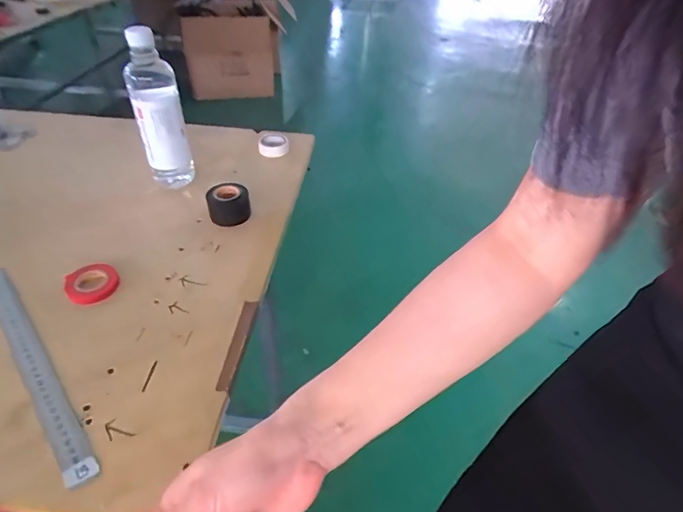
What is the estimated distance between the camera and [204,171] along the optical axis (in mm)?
746

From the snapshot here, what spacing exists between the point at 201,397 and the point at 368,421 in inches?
8.08

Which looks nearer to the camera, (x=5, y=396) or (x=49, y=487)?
(x=49, y=487)

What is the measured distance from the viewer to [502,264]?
326mm

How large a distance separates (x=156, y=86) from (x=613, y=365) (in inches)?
27.33

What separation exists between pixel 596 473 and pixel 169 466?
0.440 metres

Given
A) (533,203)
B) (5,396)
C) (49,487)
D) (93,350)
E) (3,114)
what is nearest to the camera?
(533,203)

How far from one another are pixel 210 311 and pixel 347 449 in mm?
275

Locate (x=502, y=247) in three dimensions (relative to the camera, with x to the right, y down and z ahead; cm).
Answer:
(11.8, -0.6, 32.6)

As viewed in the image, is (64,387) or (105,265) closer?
(64,387)

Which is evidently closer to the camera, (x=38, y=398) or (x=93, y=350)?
(x=38, y=398)

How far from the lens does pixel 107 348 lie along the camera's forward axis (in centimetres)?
48.0

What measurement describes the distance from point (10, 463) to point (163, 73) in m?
0.499

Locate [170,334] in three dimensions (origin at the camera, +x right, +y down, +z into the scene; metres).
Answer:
(-0.192, 0.088, 0.497)

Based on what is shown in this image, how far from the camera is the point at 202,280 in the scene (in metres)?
0.560

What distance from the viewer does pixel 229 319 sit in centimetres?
51.1

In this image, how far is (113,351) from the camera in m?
0.476

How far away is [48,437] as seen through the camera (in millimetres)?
401

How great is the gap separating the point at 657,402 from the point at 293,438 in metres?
0.415

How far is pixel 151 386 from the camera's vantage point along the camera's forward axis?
1.449 ft

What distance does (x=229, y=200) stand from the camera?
2.043ft

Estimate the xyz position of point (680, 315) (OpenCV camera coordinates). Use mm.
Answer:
(362, 63, 473)

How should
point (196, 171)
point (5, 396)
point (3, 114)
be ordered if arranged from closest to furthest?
1. point (5, 396)
2. point (196, 171)
3. point (3, 114)
